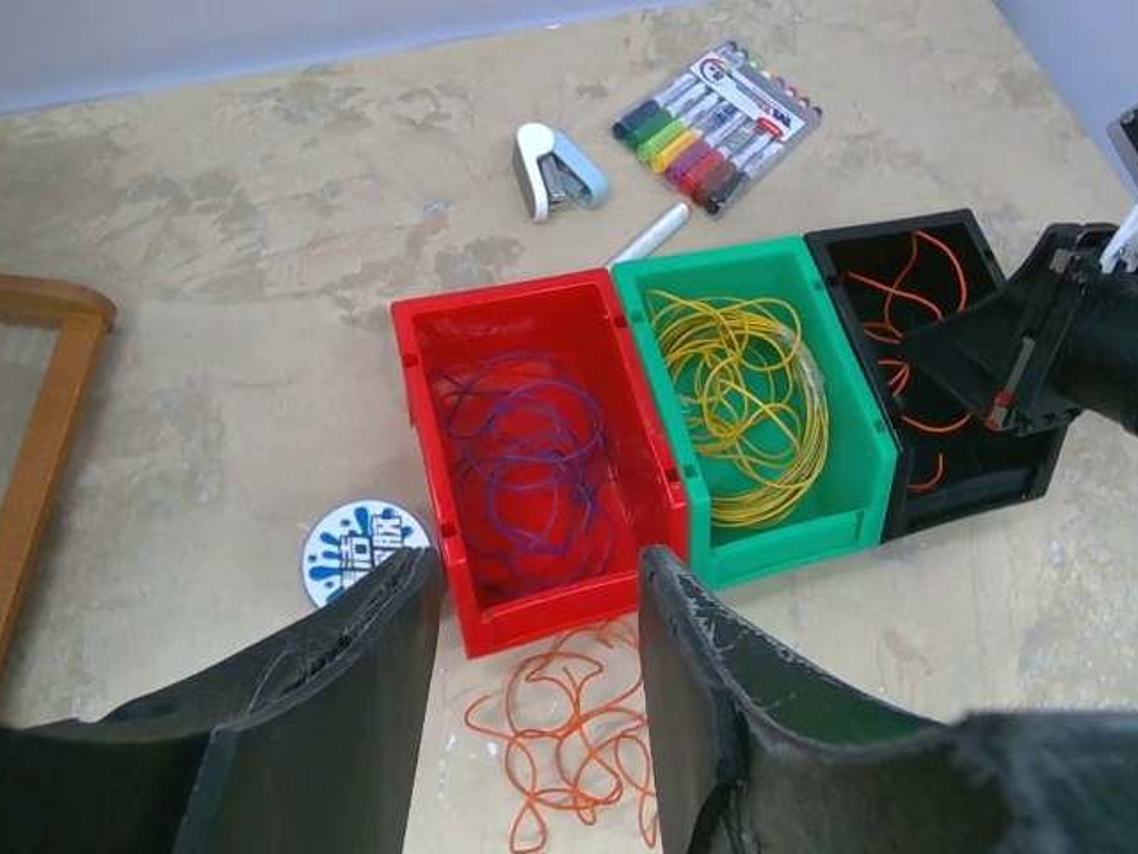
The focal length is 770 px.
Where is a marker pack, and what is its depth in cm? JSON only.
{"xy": [715, 128], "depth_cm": 55.6}
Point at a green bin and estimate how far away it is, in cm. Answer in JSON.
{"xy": [799, 534], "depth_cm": 41.5}
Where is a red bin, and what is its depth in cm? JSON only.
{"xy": [568, 611], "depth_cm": 38.8}
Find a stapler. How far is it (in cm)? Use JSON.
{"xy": [555, 166], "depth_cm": 51.6}
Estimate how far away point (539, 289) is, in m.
0.407
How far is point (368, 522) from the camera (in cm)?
35.9
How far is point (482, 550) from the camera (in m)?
0.425
